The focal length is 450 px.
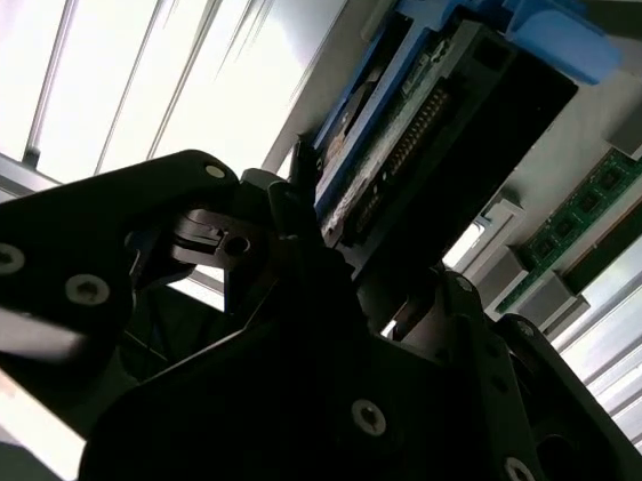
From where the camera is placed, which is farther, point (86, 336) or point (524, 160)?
point (524, 160)

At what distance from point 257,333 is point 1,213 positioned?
0.046 m

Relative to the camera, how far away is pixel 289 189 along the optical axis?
12.1 cm

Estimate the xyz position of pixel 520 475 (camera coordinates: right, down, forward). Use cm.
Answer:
(3.0, 3.5, 6.8)

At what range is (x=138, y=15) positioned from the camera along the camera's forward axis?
0.716 ft

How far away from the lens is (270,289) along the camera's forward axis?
0.322ft

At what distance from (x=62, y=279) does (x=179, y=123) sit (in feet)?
0.648

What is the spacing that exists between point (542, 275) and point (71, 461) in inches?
9.80

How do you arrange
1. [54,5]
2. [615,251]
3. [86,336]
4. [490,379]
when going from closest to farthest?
[86,336]
[490,379]
[54,5]
[615,251]

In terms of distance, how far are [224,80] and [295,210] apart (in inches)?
5.90

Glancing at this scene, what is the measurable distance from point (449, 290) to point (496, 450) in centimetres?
5.1

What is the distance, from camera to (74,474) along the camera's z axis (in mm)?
63

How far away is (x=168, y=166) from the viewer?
10.2cm

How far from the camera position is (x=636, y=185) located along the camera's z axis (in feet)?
0.817

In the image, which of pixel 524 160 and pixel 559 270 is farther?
pixel 559 270

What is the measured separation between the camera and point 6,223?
0.228 ft

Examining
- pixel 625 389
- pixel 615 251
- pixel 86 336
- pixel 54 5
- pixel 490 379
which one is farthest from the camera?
pixel 625 389

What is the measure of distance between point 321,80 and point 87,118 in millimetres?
132

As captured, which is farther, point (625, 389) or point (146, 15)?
point (625, 389)

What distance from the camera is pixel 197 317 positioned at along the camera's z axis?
1.317 m

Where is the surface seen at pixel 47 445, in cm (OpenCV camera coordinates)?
(-3.8, 2.9, 6.3)

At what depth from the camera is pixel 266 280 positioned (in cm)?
10.2

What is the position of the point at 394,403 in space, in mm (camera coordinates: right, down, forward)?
(11, 25, 69)
